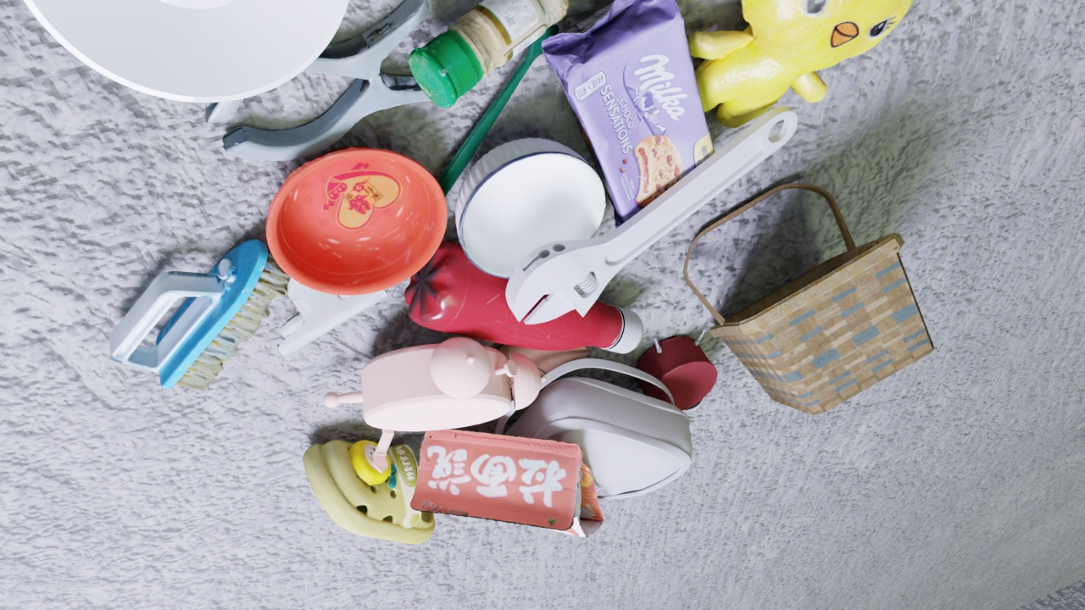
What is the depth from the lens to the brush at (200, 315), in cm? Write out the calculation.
Edges: (261, 241), (148, 371)
Physical size across the view ~ 12.9 cm
Size in pixels = sqrt((261 - 148)**2 + (371 - 241)**2) = 172 px
Focal length ~ 780 px
Distance = focal length * physical size / size in pixels = 780 * 12.9 / 172 = 58.5 cm
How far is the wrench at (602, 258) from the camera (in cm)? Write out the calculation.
Edges: (506, 304), (795, 131)
Physical size across the view ~ 26.8 cm
Size in pixels = sqrt((795 - 506)**2 + (304 - 131)**2) = 337 px
Distance = focal length * physical size / size in pixels = 780 * 26.8 / 337 = 62.0 cm
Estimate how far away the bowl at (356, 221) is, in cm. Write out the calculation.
Edges: (266, 221), (447, 221)
Physical size across the view ~ 13.5 cm
Size in pixels = 447 - 266 = 181 px
Distance = focal length * physical size / size in pixels = 780 * 13.5 / 181 = 58.2 cm
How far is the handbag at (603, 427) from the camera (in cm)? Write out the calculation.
Edges: (546, 374), (687, 470)
Physical size across the view ~ 18.9 cm
Size in pixels = sqrt((687 - 546)**2 + (470 - 374)**2) = 171 px
Distance = focal length * physical size / size in pixels = 780 * 18.9 / 171 = 86.2 cm
